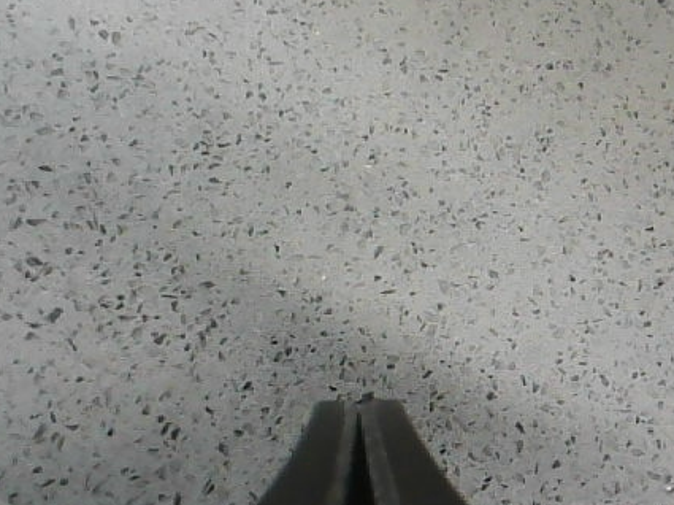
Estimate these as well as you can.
How far does the spot at column 213, row 50 lie from the point of view of this shot? Reply in plain English.
Seen from the camera, the spot at column 213, row 50 lies at a depth of 226 millimetres.

Does the spot at column 500, row 45 appear closer to the camera than the spot at column 216, row 494 in this picture? (Y/N)
N

camera to the spot at column 443, row 216 distance pls
Reply in plain English.
The estimated depth of the spot at column 443, row 216 from the camera is 218 millimetres.

Looking at this photo, what's the depth of the spot at column 89, row 269? Reply in plain English.
The photo places the spot at column 89, row 269 at a depth of 192 millimetres.

Please estimate how far the spot at column 500, row 45 lies from the spot at column 213, row 50. Reply in plain English.
Between the spot at column 500, row 45 and the spot at column 213, row 50, the distance is 90 millimetres.

how far away is the spot at column 260, row 312 from the camera in this shot
Reply in plain English.
The camera sees the spot at column 260, row 312 at a depth of 196 millimetres.

